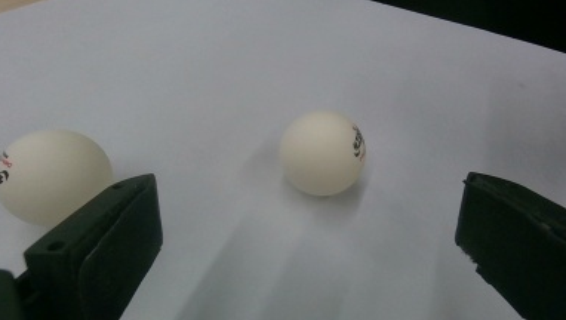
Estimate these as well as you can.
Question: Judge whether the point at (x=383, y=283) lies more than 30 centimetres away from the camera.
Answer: no

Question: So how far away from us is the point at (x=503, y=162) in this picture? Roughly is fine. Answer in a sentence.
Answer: The point at (x=503, y=162) sits about 19 centimetres away.

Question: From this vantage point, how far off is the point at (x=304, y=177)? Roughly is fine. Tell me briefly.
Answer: Somewhere near 14 centimetres.

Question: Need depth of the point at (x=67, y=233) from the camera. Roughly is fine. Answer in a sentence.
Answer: It's about 6 centimetres away.

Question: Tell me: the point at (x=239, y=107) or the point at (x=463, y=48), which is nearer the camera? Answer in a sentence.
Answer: I'd say the point at (x=239, y=107).

